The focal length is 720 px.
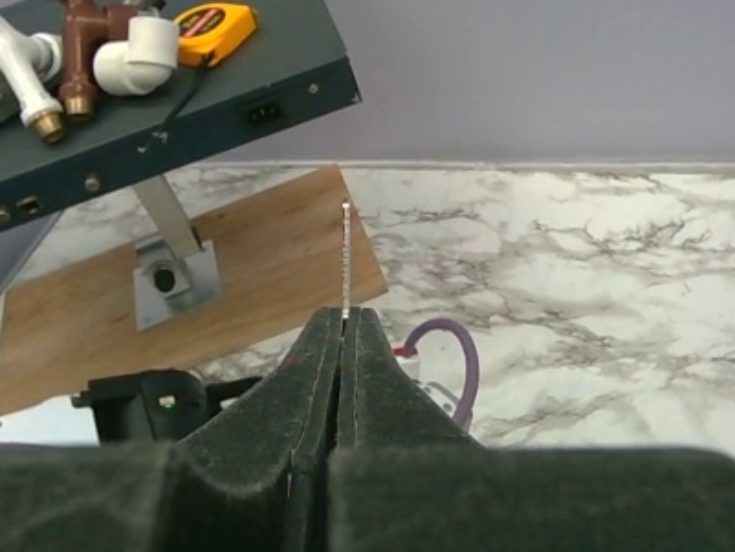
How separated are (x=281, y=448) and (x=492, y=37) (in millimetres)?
717

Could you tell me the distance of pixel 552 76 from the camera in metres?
0.746

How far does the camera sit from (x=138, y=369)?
0.756m

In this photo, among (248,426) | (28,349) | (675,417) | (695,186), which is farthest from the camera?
(28,349)

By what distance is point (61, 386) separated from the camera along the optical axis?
0.767 metres

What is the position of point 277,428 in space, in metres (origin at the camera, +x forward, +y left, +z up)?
(0.087, 0.011, -0.018)

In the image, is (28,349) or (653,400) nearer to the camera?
(653,400)

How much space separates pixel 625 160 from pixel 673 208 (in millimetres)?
91

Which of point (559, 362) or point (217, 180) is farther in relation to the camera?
point (217, 180)

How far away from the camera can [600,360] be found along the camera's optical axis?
0.642 m

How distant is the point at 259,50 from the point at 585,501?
526 millimetres

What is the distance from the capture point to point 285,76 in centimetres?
49.2

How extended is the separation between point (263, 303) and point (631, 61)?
17.89 inches

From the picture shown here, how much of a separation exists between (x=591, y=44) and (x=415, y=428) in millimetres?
704

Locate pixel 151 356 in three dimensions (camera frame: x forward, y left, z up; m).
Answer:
(0.763, 0.226, -0.084)

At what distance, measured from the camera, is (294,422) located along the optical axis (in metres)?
0.089

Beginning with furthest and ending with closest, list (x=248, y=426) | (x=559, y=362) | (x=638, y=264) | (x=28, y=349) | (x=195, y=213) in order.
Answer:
(x=195, y=213), (x=28, y=349), (x=638, y=264), (x=559, y=362), (x=248, y=426)

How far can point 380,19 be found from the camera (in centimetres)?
75.1

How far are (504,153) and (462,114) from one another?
0.235ft

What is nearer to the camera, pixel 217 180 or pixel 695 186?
pixel 695 186

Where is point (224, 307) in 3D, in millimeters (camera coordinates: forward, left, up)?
(782, 154, -33)

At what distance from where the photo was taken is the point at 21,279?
3.015 feet

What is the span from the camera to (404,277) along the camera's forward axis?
0.763 metres
